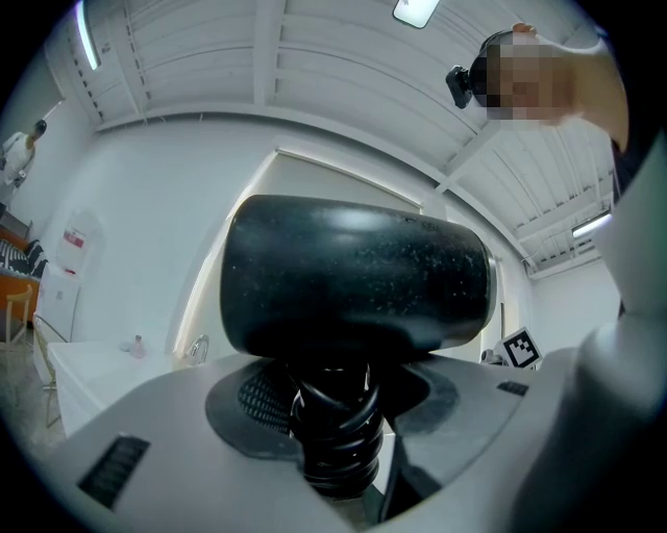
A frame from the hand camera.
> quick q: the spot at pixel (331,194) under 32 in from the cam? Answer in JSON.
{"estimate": false}
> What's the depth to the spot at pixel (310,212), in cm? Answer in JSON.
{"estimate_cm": 7.4}
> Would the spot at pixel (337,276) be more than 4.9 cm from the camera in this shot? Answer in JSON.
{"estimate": true}
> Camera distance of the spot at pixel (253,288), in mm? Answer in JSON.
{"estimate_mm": 62}
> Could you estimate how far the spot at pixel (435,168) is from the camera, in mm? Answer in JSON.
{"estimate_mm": 1297}
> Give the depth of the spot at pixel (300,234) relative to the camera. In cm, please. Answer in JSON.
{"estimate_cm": 6.8}
